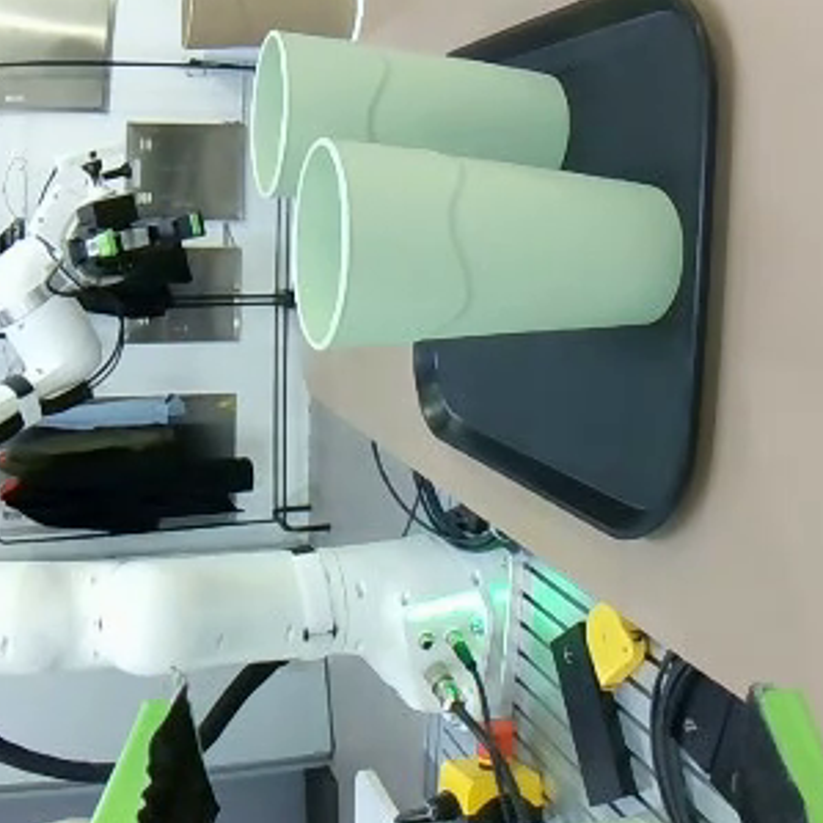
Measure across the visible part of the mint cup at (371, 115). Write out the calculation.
Physical size ≈ 17.2 cm
Edges: (251, 115), (568, 115)
Size in the image = 568 - 251 = 317 px
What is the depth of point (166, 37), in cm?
386.6
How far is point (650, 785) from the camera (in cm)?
74.7
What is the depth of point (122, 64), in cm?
382.0
